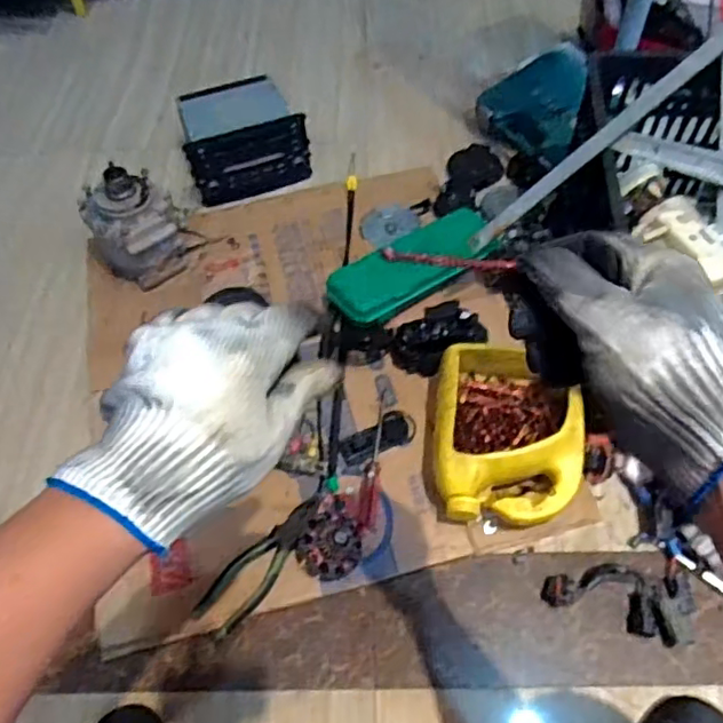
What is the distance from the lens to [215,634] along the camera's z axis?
0.750 metres

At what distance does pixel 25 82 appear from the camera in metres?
1.537

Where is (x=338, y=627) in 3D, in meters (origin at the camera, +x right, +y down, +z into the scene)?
(-0.028, 0.314, 0.771)

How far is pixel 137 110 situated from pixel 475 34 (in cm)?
77.2

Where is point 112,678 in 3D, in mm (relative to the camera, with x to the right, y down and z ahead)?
(-284, 362, 745)

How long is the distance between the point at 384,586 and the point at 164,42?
134.9cm

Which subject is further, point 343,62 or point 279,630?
point 343,62

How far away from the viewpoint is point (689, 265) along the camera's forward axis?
0.296 m

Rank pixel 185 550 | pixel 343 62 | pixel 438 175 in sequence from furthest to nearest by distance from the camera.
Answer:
pixel 343 62 > pixel 438 175 > pixel 185 550

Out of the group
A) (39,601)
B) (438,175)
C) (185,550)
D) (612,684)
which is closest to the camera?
(39,601)

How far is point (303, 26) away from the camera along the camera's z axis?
5.062 ft

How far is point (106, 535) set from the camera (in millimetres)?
291

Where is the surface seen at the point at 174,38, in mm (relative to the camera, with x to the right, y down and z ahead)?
(-441, -763, 1540)

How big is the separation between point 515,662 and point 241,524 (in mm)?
372

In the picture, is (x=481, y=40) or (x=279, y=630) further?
(x=481, y=40)

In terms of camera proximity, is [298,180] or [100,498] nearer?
[100,498]

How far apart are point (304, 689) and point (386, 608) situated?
0.418 ft

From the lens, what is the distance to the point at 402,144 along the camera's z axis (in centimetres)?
125.3

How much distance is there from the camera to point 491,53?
142.2 cm

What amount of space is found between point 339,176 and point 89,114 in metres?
0.580

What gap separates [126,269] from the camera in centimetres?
102.5

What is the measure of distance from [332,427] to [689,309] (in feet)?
2.170

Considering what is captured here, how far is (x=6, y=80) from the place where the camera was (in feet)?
5.143
